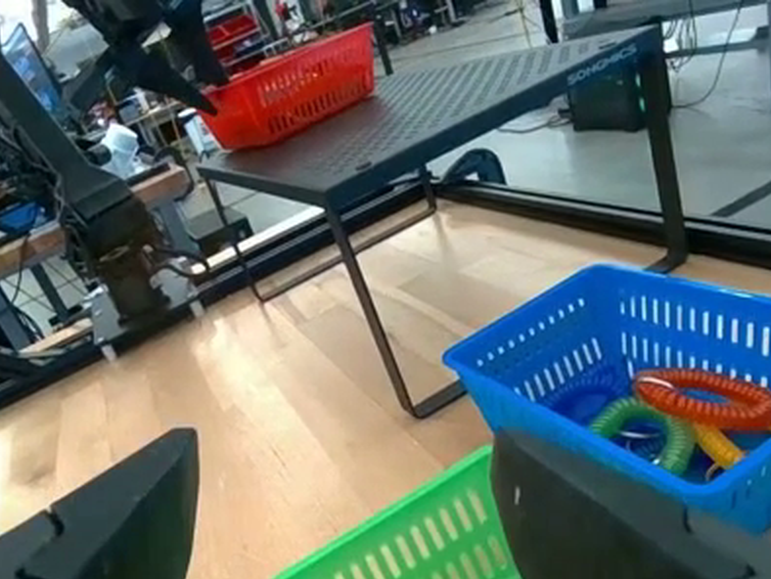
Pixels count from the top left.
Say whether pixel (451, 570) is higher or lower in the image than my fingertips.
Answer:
lower
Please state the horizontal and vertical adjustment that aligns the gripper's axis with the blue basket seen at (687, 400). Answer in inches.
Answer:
6.4 in to the right / 2.5 in down
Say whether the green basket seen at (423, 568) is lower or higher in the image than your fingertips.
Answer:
lower
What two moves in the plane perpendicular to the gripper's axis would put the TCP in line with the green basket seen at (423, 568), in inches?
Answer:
1.6 in to the right / 4.6 in down
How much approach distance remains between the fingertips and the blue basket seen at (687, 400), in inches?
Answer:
6.2 in
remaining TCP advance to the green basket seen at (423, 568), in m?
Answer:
0.113 m
